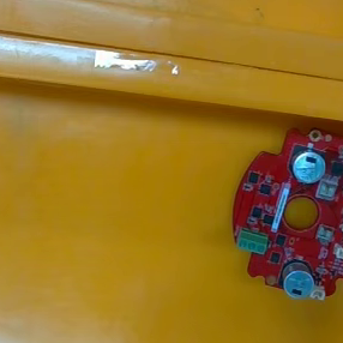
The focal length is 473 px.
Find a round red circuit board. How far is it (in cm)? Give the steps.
Position in the image: (315, 213)
Edge pixels: (295, 297), (337, 135)
Apparent span = sqrt((337 - 295)^2 + (297 - 135)^2) = 167 px
Physical span: about 8.9 cm
Depth = focal length * physical span / apparent span = 473 * 8.9 / 167 = 25.2 cm
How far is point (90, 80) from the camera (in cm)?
17.7
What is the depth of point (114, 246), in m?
0.265
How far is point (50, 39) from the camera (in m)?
0.172
